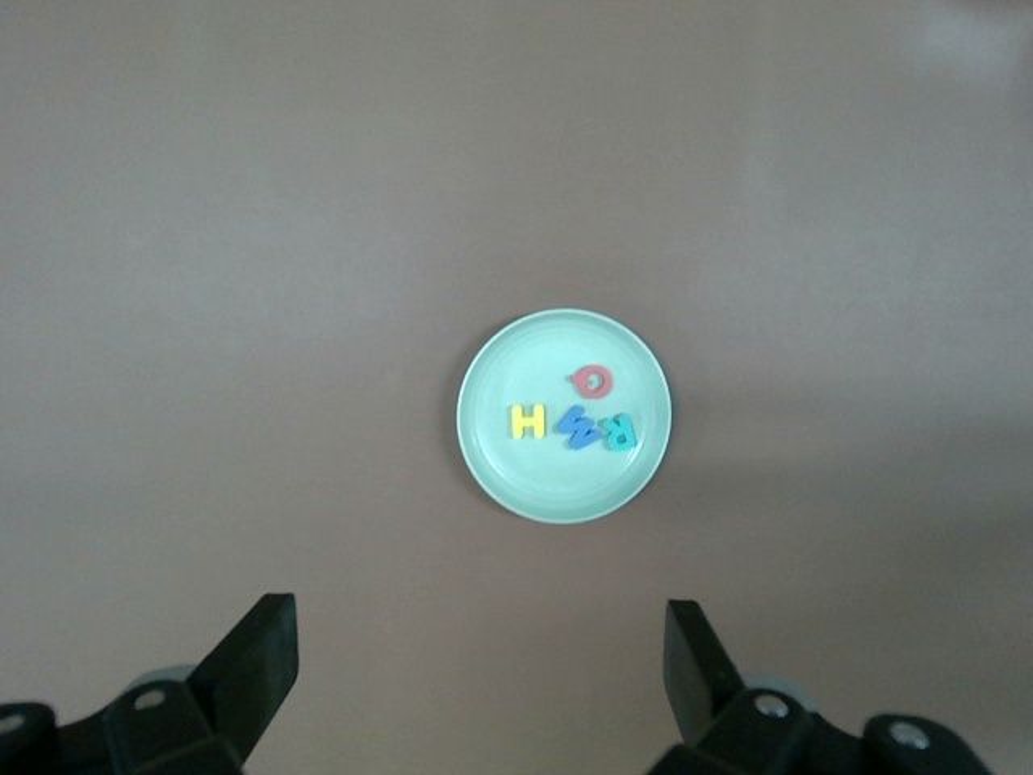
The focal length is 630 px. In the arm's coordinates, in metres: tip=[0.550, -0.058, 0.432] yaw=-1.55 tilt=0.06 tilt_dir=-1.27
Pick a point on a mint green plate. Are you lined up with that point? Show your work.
Mint green plate: at (546, 480)
Spot straight below the gripper: (484, 428)
Error right in the image ≈ 0.058 m
Error up in the image ≈ -0.052 m
Image right, in the arm's axes = (cos(yaw), sin(yaw)) = (cos(-1.55), sin(-1.55)) = (0.021, -1.000)
Image up, in the arm's axes = (-sin(yaw), cos(yaw)) = (1.000, 0.021)
Move = error right × image right + error up × image up = 0.058 × (0.021, -1.000) + (-0.052) × (1.000, 0.021) = (-0.051, -0.059) m
Target = tip + move = (0.550, -0.058) + (-0.051, -0.059) = (0.499, -0.117) m
Length of the move = √((-0.051)² + (-0.059)²) = 0.078 m
Lined up (within 0.02 m)? 0.078 ≥ 0.02, so no
